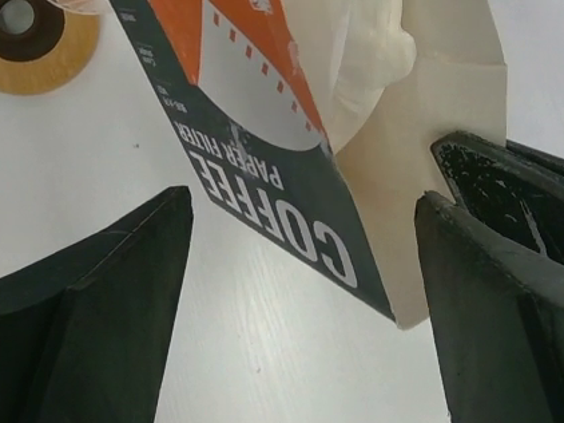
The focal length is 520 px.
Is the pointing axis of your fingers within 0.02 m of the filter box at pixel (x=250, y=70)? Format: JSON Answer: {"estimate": false}
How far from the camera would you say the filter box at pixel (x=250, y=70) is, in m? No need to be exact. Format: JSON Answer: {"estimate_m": 0.14}
